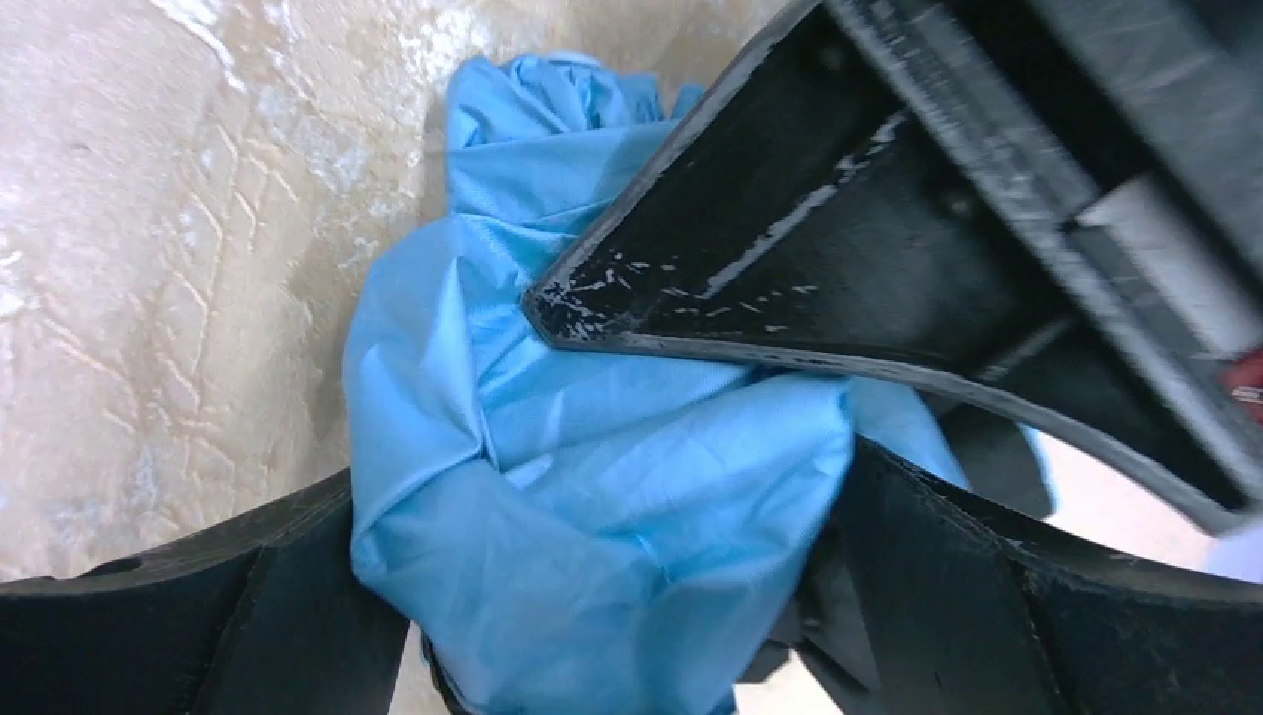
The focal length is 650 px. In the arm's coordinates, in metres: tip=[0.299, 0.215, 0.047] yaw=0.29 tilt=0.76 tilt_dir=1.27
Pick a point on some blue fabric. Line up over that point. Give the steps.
Blue fabric: pixel (593, 490)
Spot straight below the gripper: (635, 480)
Gap right in the image ≈ -0.025 m
Gap up in the image ≈ 0.015 m
Image right, in the arm's axes = (cos(yaw), sin(yaw)) = (cos(0.29), sin(0.29)) = (0.958, 0.286)
Image up, in the arm's axes = (-sin(yaw), cos(yaw)) = (-0.286, 0.958)
Move = gap right × image right + gap up × image up = -0.025 × (0.958, 0.286) + 0.015 × (-0.286, 0.958) = (-0.028, 0.007) m
Target = tip + move = (0.299, 0.215) + (-0.028, 0.007) = (0.271, 0.222) m
Distance to move = √((-0.028)² + 0.007²) = 0.029 m
Already lined up (within 0.02 m)? 0.029 ≥ 0.02, so no
